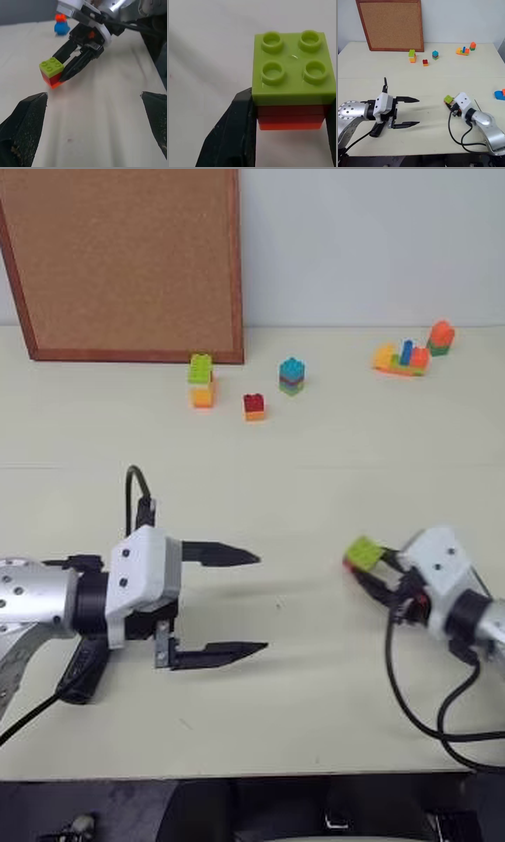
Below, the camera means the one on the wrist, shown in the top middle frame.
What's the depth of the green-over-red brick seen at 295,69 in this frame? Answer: That's 8.2 centimetres.
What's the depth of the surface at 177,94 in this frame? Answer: That's 15.8 centimetres.
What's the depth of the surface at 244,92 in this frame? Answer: That's 8.7 centimetres.
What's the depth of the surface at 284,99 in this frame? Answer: That's 8.0 centimetres.
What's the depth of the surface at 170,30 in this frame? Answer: That's 20.0 centimetres.
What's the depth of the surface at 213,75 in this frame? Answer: That's 17.0 centimetres.
